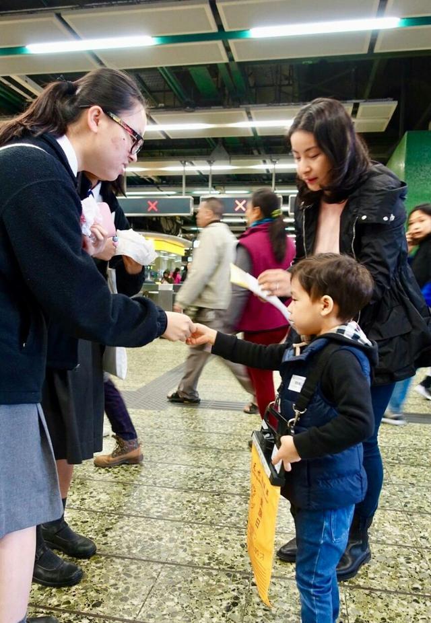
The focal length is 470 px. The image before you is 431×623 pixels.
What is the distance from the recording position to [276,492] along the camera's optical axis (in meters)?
1.07

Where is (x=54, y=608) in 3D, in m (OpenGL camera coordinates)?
(-0.50, -0.93, -1.45)

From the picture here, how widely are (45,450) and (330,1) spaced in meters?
5.17

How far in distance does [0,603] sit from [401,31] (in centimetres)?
616

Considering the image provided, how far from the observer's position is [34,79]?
8.23m

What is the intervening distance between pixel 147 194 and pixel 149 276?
8.13m

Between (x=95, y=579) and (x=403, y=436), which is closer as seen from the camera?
(x=95, y=579)

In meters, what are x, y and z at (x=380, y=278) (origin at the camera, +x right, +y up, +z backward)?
(0.48, 0.10, -1.36)

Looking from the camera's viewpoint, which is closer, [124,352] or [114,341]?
[114,341]

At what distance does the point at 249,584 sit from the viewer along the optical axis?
1.57 metres

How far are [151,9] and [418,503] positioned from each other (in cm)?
516

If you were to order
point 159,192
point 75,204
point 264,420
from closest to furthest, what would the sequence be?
point 75,204, point 264,420, point 159,192

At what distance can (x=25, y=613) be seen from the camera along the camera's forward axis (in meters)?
1.08

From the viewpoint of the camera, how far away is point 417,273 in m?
3.52

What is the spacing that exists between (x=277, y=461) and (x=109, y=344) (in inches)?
19.8

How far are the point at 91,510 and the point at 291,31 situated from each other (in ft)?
17.1

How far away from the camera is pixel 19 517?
101cm

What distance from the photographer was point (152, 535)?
1.87 m

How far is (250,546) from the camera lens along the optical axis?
4.30ft

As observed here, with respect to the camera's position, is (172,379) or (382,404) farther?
(172,379)

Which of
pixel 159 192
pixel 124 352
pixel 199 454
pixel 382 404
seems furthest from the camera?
pixel 159 192

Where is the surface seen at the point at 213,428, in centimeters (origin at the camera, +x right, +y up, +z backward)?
(-2, -81, -321)

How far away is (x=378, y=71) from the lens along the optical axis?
26.7ft
